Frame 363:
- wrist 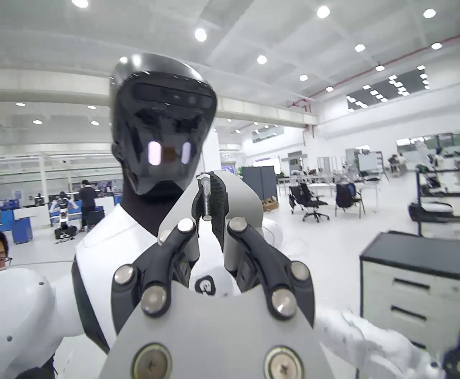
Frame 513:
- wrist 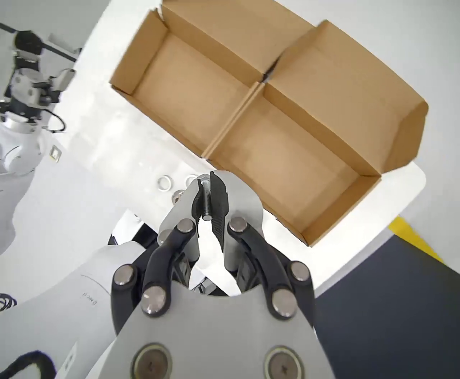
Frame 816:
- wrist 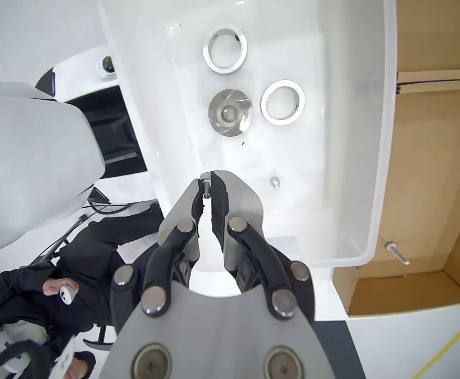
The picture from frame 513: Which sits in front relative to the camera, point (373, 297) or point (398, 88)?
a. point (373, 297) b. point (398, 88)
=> b. point (398, 88)
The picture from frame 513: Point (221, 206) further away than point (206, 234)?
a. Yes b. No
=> b. No
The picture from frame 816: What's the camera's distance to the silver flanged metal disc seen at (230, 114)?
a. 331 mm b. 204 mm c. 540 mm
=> b. 204 mm
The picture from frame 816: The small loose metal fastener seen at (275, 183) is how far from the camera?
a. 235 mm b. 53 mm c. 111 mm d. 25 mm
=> a. 235 mm
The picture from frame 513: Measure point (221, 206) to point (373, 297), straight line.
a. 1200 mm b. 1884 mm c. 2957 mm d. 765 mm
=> a. 1200 mm
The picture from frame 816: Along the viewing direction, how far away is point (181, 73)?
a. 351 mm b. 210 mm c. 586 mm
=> b. 210 mm
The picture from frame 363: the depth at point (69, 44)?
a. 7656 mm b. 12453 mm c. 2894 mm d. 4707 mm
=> c. 2894 mm
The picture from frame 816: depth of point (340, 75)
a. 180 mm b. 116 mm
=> a. 180 mm
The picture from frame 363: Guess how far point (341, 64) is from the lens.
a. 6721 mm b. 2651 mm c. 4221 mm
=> c. 4221 mm
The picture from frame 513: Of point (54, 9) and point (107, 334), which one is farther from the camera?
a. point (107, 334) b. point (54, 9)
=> b. point (54, 9)
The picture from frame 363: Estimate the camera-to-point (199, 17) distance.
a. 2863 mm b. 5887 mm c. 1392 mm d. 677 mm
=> a. 2863 mm
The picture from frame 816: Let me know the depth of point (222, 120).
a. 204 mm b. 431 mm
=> a. 204 mm
